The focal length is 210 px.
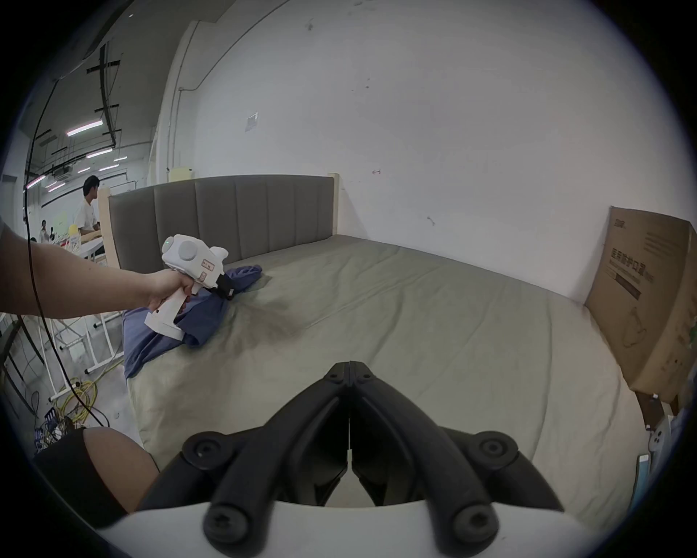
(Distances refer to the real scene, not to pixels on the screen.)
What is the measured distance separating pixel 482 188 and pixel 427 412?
945 millimetres

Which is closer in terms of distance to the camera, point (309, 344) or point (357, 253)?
point (309, 344)

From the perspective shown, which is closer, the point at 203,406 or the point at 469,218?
the point at 203,406

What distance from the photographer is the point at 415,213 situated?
3.288ft

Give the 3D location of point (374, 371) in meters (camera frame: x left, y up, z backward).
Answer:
(-0.044, -0.157, -0.329)

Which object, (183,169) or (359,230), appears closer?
(359,230)

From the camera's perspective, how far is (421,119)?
79.7 centimetres

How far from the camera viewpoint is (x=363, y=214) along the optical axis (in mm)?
1181

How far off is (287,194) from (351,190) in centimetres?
42.6

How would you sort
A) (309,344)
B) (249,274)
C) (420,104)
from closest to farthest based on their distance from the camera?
(309,344)
(249,274)
(420,104)

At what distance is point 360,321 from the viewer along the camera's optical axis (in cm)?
46.0

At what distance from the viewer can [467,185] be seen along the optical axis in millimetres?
798

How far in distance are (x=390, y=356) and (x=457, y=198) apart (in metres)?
0.84

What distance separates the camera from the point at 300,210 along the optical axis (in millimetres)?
1002

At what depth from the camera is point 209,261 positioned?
1.029ft

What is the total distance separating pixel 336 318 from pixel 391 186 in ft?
2.80

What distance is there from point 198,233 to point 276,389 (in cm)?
65.5

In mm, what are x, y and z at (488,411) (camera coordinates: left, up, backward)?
(-222, -210, -234)

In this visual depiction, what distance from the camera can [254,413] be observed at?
0.774ft

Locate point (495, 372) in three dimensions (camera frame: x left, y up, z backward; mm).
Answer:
(-284, -179, -305)

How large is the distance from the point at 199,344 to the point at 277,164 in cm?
158.4

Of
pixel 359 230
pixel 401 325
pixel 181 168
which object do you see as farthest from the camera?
pixel 181 168

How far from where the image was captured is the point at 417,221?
1.01 m
